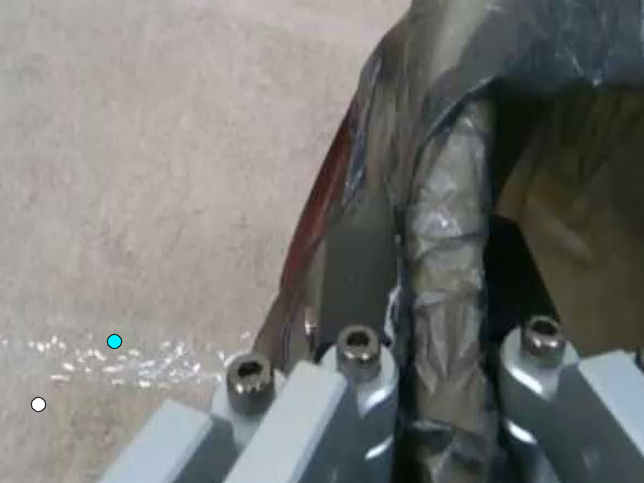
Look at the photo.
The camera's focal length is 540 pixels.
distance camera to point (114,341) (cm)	46.0
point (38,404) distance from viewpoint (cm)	42.2
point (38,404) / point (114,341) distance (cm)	6.5
